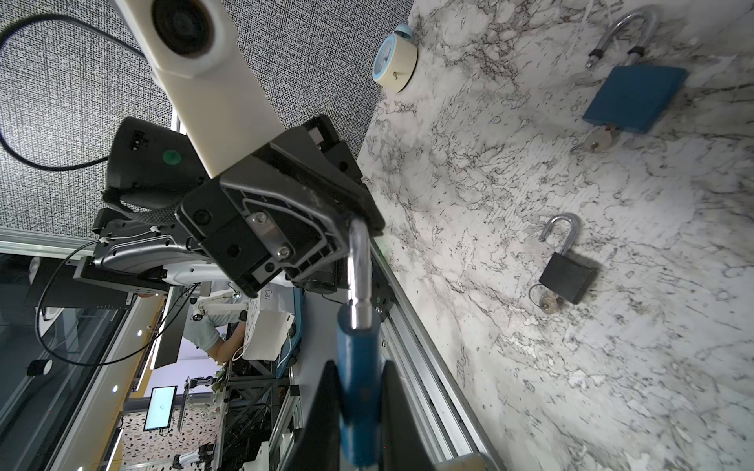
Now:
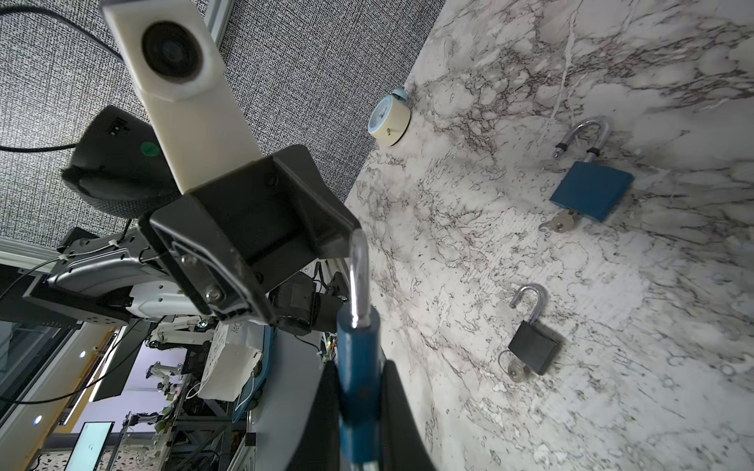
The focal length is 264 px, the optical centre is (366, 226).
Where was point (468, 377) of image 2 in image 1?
[497, 315]
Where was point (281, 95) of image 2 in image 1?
[277, 52]
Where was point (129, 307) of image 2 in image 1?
[164, 279]
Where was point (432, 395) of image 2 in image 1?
[462, 335]
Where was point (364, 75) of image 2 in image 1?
[362, 16]
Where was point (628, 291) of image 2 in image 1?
[677, 205]
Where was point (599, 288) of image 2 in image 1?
[642, 207]
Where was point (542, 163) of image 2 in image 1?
[572, 78]
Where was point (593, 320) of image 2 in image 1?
[635, 242]
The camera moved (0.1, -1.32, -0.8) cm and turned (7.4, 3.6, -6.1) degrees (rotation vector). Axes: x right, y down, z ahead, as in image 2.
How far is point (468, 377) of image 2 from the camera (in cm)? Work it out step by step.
Match in image 1: (497, 315)
Lens distortion: small, but non-square pixels can throw off triangulation
Depth ≈ 27.0 cm
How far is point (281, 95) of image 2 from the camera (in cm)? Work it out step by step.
Match in image 1: (277, 52)
Lens distortion: small, but non-square pixels can throw off triangulation
Depth ≈ 60.9 cm
